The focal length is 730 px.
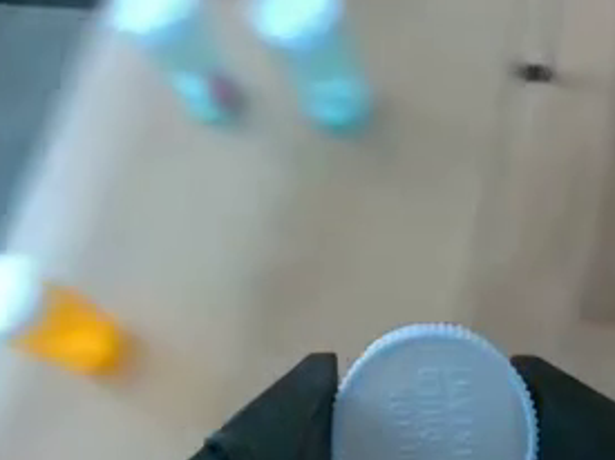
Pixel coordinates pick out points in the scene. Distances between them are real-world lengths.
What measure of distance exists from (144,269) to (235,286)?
0.132 feet

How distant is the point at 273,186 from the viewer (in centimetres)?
28.2

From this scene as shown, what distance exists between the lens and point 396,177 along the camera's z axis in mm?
269

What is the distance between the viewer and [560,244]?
0.387 meters

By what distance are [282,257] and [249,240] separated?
16 millimetres

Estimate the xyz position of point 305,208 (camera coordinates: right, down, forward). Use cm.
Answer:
(0.0, -0.8, 27.4)

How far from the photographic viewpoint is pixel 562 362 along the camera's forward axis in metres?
0.361

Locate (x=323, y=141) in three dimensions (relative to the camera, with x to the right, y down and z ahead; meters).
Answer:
(0.007, -0.034, 0.285)

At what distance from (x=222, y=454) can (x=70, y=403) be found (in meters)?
0.211

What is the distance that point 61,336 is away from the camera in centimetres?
24.0

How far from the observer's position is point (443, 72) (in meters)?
0.283

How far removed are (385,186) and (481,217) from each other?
3.8 centimetres

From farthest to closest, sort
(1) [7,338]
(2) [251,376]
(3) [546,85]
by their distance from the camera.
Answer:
1. (3) [546,85]
2. (2) [251,376]
3. (1) [7,338]

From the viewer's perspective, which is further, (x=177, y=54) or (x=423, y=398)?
(x=177, y=54)

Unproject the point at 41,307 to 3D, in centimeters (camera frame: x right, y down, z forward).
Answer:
(-7.9, 2.3, 22.4)

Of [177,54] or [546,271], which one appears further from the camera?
[546,271]

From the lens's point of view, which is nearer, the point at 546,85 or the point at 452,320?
the point at 452,320

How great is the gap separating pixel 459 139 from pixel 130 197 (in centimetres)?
13.2

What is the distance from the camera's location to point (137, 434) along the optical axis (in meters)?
0.250

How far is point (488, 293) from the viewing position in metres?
0.387

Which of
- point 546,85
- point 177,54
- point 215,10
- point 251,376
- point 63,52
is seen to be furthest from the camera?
point 63,52

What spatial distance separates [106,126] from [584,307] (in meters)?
0.251

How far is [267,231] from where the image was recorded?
27.4 centimetres
